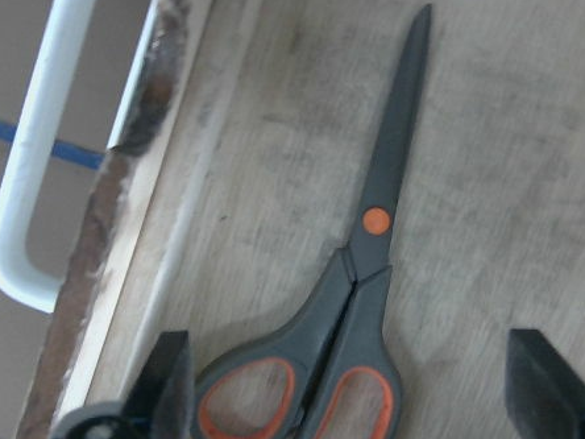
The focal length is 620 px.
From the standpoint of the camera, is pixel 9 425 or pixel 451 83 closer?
pixel 451 83

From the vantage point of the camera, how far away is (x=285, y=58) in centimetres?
22.4

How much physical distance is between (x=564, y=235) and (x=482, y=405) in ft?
0.241

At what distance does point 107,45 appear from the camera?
329mm

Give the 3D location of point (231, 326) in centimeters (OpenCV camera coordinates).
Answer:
(-2.4, 4.1, 24.0)

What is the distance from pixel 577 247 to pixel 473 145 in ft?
0.183

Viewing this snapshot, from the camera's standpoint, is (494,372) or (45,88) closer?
(45,88)

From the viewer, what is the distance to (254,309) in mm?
239

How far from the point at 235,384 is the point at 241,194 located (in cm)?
7.4

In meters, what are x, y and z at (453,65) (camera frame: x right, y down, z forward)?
(0.059, -0.057, 0.223)

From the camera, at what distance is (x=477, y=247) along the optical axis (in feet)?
0.765

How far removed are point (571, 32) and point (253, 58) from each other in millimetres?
116

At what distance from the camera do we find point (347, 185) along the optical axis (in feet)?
0.758

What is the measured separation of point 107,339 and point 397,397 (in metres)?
0.110

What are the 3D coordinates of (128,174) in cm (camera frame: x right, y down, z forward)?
(-4.4, -1.2, 16.6)

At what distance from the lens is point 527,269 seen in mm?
234

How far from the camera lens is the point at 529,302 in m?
0.236

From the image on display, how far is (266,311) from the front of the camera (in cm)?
23.9

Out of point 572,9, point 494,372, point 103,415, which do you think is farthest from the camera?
point 494,372

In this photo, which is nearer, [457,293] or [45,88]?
[45,88]

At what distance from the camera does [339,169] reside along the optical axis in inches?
9.06

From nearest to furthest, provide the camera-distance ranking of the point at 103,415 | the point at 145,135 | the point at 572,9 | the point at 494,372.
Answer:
1. the point at 103,415
2. the point at 145,135
3. the point at 572,9
4. the point at 494,372

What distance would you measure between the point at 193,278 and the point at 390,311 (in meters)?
0.077
